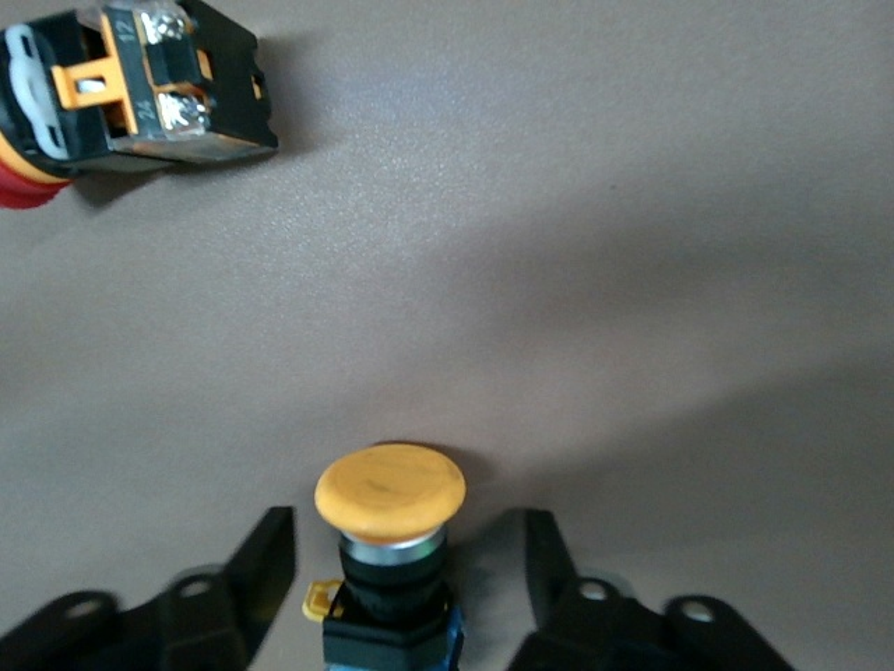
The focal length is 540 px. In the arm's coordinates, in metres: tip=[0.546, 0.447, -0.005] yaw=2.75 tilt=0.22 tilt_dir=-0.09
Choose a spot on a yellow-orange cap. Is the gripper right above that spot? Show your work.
Yellow-orange cap: at (389, 492)
Where the gripper would land: (414, 534)
Offset right in the picture: about 0.000 m
Offset up in the picture: about 0.024 m
Picture right, in the arm's axes = (cos(yaw), sin(yaw)) = (cos(2.75), sin(2.75)) = (-0.924, 0.382)
Picture up, in the arm's axes = (-sin(yaw), cos(yaw)) = (-0.382, -0.924)
Move = offset right * picture right + offset up * picture up = 0.000 * (-0.924, 0.382) + 0.024 * (-0.382, -0.924) = (-0.009, -0.022) m
New position = tip + move = (0.546, 0.447) + (-0.009, -0.022) = (0.537, 0.425) m
Distance to move = sqrt((-0.009)^2 + (-0.022)^2) = 0.024 m
Lined up (within 0.02 m)? 0.024 >= 0.02, so no
